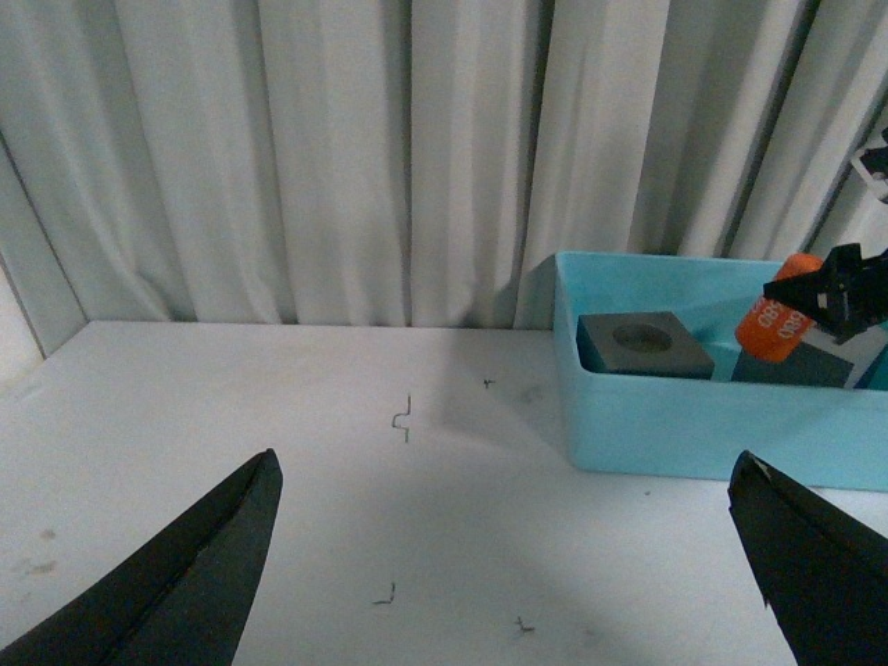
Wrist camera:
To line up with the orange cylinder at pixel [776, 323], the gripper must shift right.
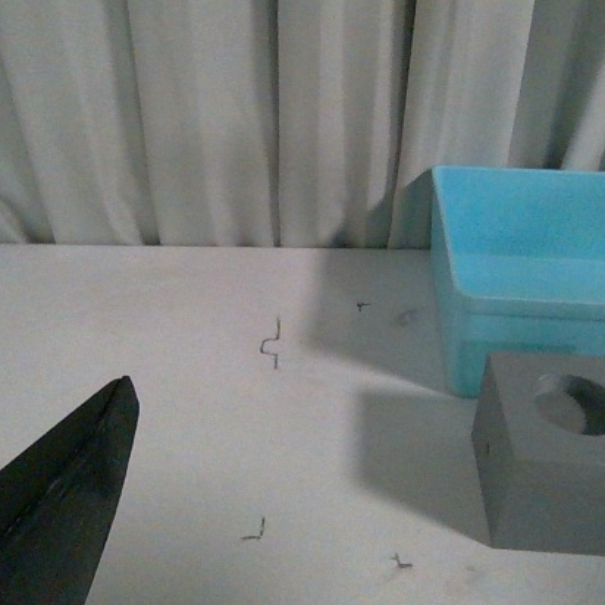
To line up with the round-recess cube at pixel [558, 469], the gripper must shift right.
